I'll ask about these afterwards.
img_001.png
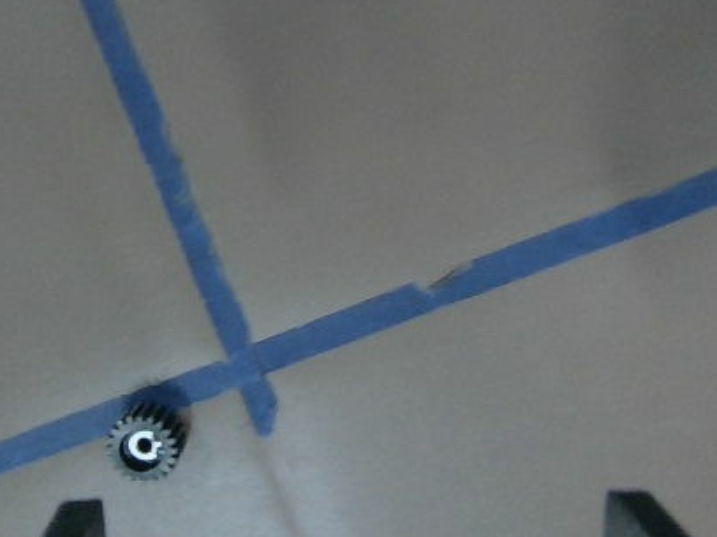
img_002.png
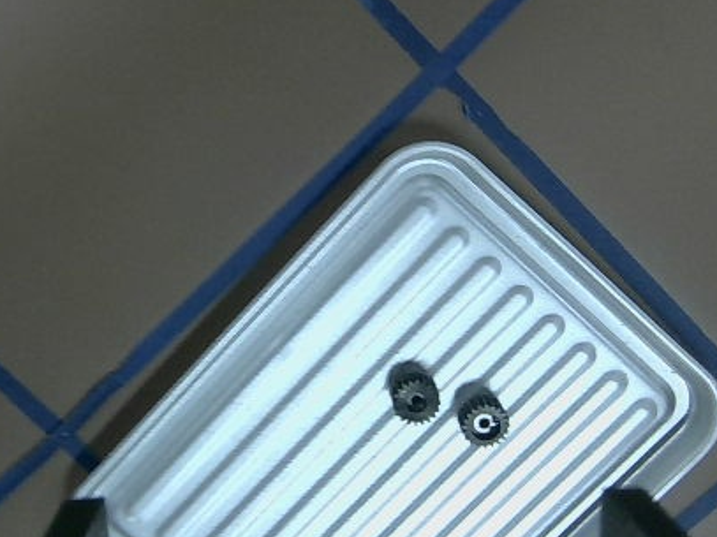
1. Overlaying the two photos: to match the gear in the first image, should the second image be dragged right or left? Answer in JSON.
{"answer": "left"}
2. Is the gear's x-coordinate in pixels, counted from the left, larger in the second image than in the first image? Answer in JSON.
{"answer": "yes"}
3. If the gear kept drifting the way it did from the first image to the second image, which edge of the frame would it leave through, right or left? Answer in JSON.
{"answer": "right"}
